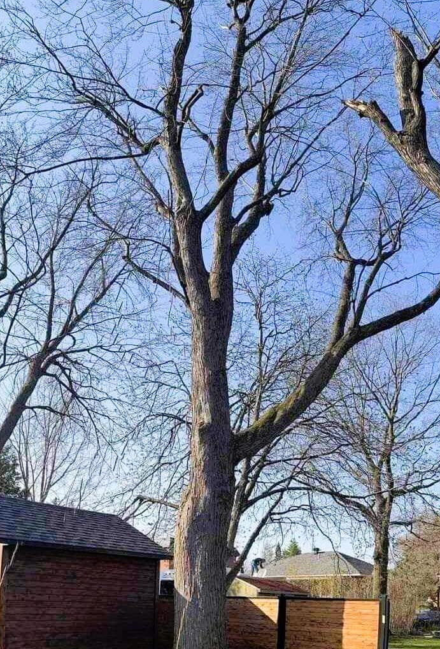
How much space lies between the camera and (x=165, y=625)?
14.1 metres

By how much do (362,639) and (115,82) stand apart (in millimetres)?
9272

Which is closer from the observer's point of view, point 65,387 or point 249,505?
point 249,505

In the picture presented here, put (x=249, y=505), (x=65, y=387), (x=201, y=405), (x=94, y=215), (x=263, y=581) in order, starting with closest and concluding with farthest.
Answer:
(x=201, y=405) → (x=94, y=215) → (x=249, y=505) → (x=65, y=387) → (x=263, y=581)

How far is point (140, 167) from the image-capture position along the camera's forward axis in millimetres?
12873

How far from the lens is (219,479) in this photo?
34.5ft

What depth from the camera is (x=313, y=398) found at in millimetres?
11132

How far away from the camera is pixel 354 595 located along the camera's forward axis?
26.1 m

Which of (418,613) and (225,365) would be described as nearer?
(225,365)

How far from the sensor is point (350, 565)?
33.4 metres

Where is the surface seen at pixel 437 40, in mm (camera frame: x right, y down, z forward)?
(2398, -3132, 7932)

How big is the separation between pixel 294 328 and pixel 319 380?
5.62m

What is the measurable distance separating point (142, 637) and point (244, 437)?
16.9ft

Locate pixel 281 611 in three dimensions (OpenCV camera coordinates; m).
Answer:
(1.00, 4.69, 11.90)

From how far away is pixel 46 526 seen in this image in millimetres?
12848

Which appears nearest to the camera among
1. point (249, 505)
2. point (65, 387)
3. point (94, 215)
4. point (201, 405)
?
point (201, 405)

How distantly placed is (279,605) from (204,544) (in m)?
2.59

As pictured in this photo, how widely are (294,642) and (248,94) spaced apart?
8.98 meters

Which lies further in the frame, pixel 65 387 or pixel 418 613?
pixel 418 613

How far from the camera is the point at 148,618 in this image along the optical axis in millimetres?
13785

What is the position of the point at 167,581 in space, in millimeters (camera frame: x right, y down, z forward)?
(-1196, 5814, 16535)

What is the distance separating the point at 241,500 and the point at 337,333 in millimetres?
5592

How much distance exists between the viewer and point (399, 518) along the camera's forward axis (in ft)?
63.6
